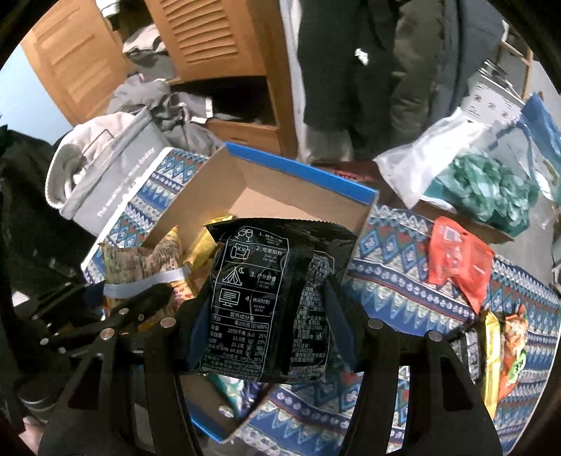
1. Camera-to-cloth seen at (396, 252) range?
10.4 inches
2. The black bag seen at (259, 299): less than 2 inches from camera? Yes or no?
no
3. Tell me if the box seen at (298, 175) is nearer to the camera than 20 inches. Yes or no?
yes
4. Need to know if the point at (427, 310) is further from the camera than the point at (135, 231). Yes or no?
no
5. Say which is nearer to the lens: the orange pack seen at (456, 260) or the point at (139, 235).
the orange pack seen at (456, 260)
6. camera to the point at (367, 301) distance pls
9.6 inches
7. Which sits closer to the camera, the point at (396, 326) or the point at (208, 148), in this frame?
the point at (396, 326)
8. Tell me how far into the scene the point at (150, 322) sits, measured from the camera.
5.1 inches
